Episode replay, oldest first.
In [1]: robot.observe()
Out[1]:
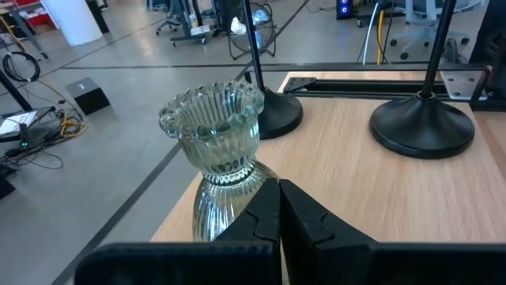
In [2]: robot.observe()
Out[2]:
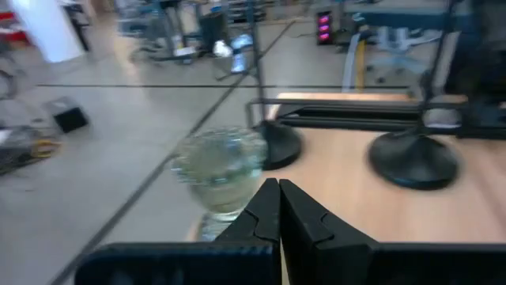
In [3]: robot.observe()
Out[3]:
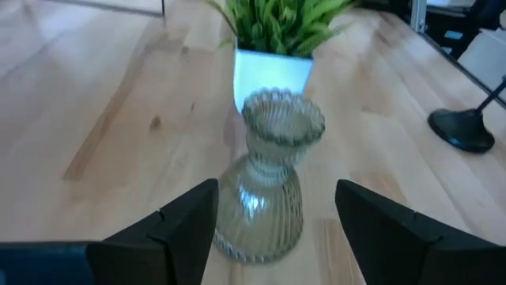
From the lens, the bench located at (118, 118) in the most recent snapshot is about 22.9 cm away.
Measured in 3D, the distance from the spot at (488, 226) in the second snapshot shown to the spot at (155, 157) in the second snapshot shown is 206.9 cm.
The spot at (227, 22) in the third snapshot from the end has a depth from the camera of 360.0 cm.
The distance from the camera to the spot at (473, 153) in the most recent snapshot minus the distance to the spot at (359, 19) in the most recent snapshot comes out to -26.6 cm.
